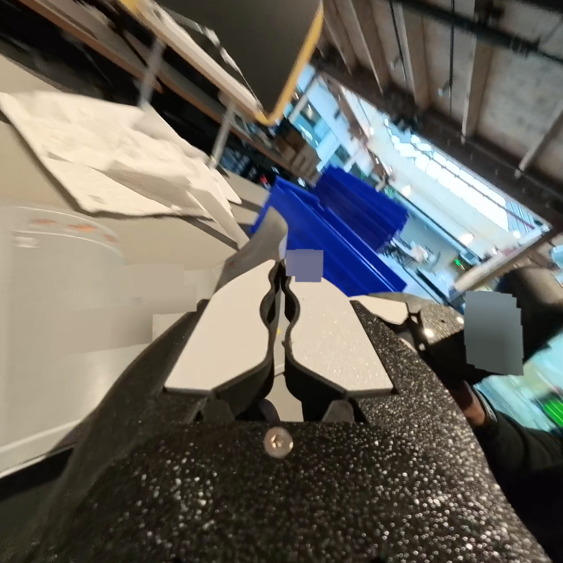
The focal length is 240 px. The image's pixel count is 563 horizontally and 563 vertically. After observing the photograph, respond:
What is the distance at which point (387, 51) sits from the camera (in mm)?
4895

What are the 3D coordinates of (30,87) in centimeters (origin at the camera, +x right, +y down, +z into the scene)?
(-31.4, -24.3, 29.6)

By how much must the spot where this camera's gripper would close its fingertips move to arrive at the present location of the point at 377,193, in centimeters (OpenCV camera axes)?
(27.4, -23.8, 52.6)

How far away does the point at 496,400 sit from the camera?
11.812ft

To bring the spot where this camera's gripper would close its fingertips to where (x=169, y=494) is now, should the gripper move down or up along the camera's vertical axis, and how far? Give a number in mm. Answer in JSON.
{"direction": "down", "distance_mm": 49}

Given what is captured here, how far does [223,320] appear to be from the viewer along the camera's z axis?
0.085 metres

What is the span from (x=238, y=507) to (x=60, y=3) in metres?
2.027

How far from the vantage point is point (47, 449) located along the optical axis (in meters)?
0.085

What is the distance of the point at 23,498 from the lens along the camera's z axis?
9.1 cm

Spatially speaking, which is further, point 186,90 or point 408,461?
point 186,90

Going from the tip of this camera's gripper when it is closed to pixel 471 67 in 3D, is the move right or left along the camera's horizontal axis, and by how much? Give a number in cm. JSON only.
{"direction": "right", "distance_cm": 269.7}

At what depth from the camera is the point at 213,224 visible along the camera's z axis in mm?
352

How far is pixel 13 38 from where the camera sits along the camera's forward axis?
1239 millimetres

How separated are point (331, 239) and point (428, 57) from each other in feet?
19.958

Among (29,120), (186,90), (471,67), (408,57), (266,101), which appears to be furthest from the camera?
(408,57)

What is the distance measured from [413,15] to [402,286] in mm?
5315

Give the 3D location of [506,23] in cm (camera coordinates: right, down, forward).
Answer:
(255.6, -293.2, 268.2)

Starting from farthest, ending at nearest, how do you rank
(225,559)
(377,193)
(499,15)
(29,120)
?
(499,15) → (377,193) → (29,120) → (225,559)

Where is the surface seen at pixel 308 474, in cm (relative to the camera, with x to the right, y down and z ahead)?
(0.5, 3.6, 4.5)

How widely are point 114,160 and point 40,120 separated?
0.083 meters

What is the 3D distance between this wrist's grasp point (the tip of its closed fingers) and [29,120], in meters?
0.302

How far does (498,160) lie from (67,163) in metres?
6.783

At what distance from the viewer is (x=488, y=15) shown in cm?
267.0

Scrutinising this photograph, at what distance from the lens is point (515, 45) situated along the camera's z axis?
246.2 cm

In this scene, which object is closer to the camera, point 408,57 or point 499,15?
point 499,15

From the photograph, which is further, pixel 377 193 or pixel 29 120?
pixel 377 193

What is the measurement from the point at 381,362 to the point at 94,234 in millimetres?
168
